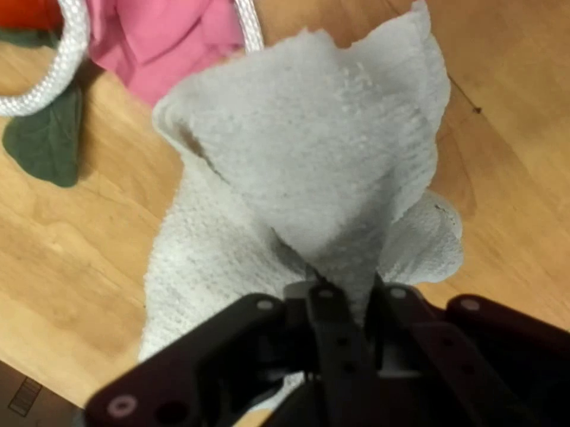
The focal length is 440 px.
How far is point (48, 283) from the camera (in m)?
0.38
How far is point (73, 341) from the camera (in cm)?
40.8
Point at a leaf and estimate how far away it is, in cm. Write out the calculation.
Pixel: (46, 143)
Opposite edges: (3, 130), (82, 134)
Apparent size = sqrt((82 - 3)^2 + (134 - 130)^2) = 79 px
True size: about 5.6 cm
Distance = focal length * true size / apparent size = 440 * 5.6 / 79 = 31.2 cm
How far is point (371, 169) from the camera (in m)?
0.14
